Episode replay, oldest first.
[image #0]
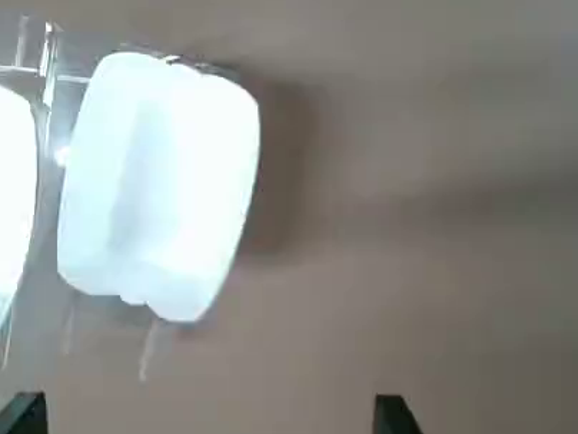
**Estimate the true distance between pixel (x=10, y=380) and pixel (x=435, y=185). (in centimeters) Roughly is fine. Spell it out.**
Forty-two centimetres

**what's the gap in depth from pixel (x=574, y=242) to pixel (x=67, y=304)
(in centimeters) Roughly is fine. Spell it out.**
Seven centimetres

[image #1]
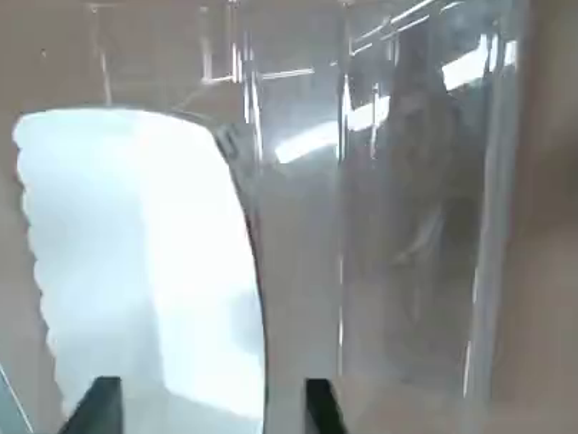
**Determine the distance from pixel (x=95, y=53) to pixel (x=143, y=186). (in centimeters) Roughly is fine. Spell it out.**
Thirty centimetres

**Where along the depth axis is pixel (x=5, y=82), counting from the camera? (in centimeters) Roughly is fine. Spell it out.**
Forty-eight centimetres

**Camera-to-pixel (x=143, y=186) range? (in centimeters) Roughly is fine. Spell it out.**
Sixteen centimetres

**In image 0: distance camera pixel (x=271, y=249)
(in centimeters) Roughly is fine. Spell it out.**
Forty-five centimetres

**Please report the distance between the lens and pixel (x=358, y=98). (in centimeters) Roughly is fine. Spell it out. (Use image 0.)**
Forty-two centimetres

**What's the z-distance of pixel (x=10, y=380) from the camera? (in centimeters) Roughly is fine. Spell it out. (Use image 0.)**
Fifty-one centimetres

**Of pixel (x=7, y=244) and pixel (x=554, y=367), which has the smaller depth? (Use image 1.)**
Pixel (x=554, y=367)

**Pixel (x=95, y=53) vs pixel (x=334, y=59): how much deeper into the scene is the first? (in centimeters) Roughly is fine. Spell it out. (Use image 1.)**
Eight centimetres

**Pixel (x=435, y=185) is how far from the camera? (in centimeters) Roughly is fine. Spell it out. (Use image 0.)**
Forty-two centimetres

